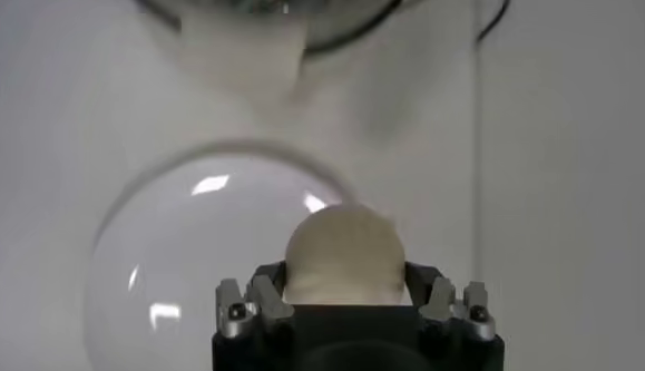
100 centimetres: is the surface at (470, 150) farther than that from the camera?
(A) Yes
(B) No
(B)
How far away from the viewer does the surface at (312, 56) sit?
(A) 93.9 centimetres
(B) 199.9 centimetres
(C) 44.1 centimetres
(C)
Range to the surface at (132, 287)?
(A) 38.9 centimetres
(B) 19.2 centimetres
(A)
